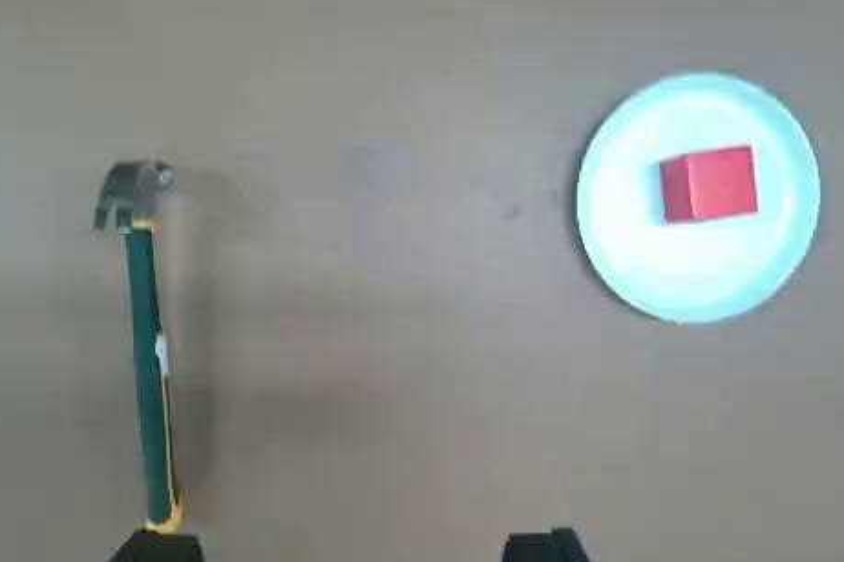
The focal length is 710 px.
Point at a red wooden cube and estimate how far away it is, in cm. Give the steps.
Position in the image: (707, 185)
Opposite edges: (703, 151), (714, 218)
Apparent span = √((714 - 703)² + (218 - 151)²) = 68 px
Real span ≈ 4.8 cm
Distance from the camera = focal length × real span / apparent span = 710 × 4.8 / 68 = 50.1 cm
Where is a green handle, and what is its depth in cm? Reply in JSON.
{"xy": [150, 349], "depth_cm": 50.0}
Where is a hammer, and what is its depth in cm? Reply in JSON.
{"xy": [130, 187], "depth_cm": 46.6}
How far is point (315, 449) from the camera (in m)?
0.565
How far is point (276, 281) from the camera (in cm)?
55.1
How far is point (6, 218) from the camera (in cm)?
54.3
